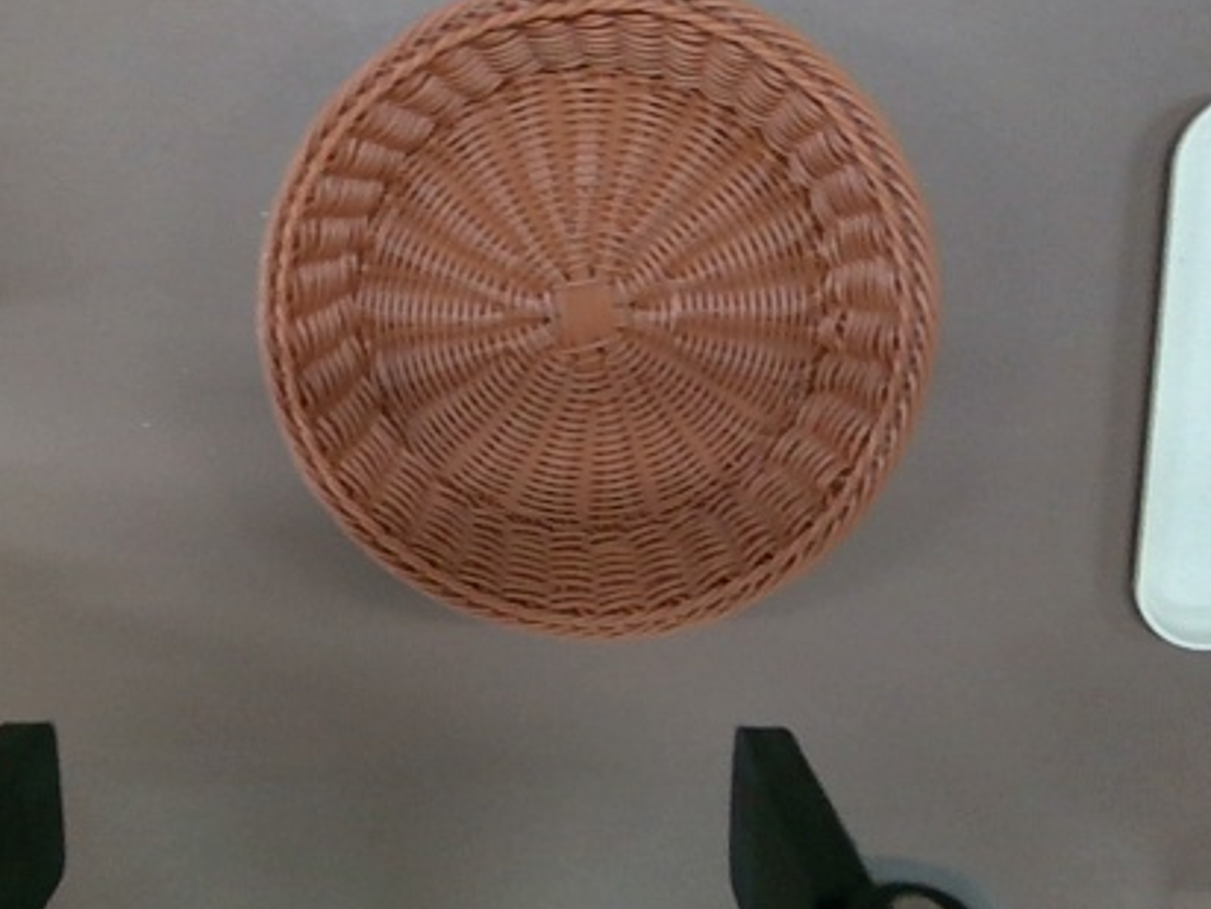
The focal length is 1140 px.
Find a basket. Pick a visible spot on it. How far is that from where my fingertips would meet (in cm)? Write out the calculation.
Where the fingertips would meet: pixel (405, 742), depth ~ 16.3 cm
Basket: pixel (604, 280), depth ~ 53.3 cm
Forward = object depth - fingertip depth = 53.3 - 16.3 = 37.0 cm
Right of the fingertips ~ 6.5 cm
Down from the fingertips ~ -9.7 cm
Distance = sqrt(forward**2 + right**2 + down**2) = sqrt(37.0**2 + 6.5**2 + (-9.7)**2) = 38.8 cm
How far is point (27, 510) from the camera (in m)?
0.594
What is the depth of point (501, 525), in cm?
55.7
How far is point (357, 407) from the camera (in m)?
0.545
